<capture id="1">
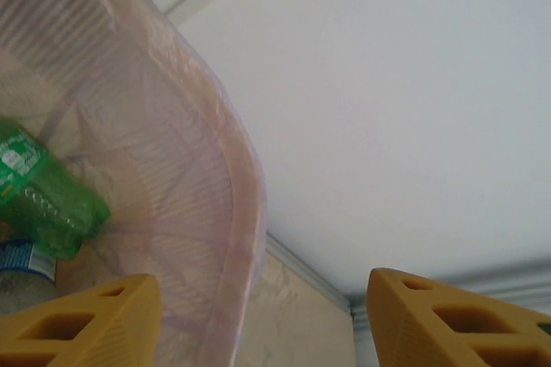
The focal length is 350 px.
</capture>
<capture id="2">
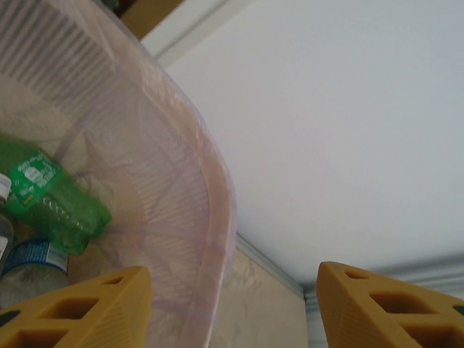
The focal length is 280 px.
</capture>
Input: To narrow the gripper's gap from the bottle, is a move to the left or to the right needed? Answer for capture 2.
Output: Left.
